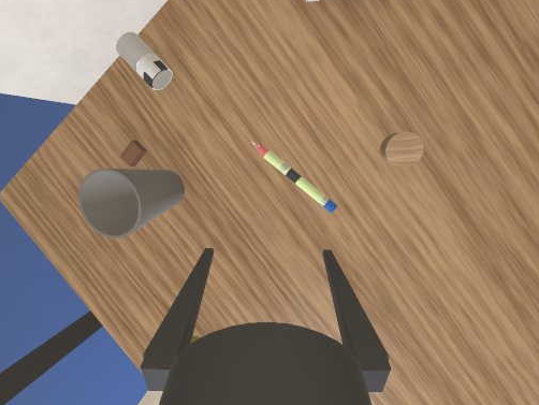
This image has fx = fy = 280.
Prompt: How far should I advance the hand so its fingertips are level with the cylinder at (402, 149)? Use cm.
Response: Approximately 14.2cm

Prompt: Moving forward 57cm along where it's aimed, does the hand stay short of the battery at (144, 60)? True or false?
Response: False

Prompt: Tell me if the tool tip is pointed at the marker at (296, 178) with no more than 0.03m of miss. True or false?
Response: False

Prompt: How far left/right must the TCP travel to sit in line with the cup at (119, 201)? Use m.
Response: Left 0.186m

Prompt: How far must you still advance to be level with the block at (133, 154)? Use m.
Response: Approximately 0.232m

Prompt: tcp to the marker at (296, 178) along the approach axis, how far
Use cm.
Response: Approximately 17.9cm

